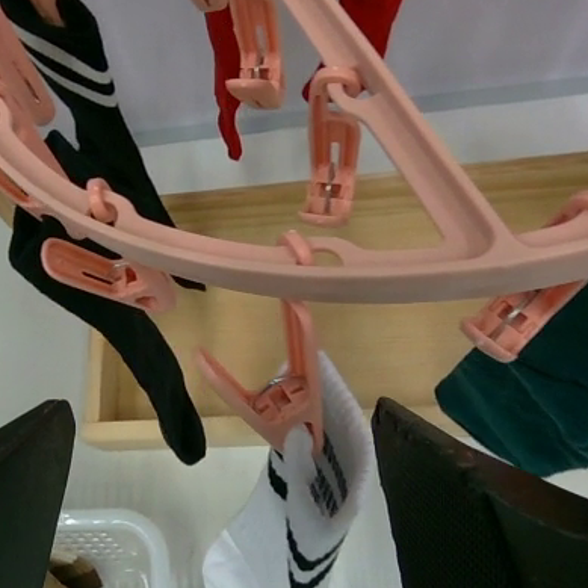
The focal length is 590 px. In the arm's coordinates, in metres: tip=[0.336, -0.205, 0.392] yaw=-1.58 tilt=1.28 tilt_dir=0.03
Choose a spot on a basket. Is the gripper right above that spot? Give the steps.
Basket: pixel (120, 541)
Going straight down, the gripper lands at: (285, 539)
Gap right in the picture ≈ -0.120 m
Gap up in the picture ≈ -0.006 m
Picture right, in the arm's axes = (cos(yaw), sin(yaw)) = (cos(-1.58), sin(-1.58)) = (-0.009, -1.000)
Picture up, in the arm's axes = (-sin(yaw), cos(yaw)) = (1.000, -0.009)
Move = gap right * picture right + gap up * picture up = -0.120 * (-0.009, -1.000) + (-0.006) * (1.000, -0.009) = (-0.005, 0.120) m
Target = tip + move = (0.336, -0.205) + (-0.005, 0.120) = (0.331, -0.085) m
Distance to move = sqrt((-0.005)^2 + 0.120^2) = 0.120 m
Lined up (within 0.02 m)? 0.120 >= 0.02, so no
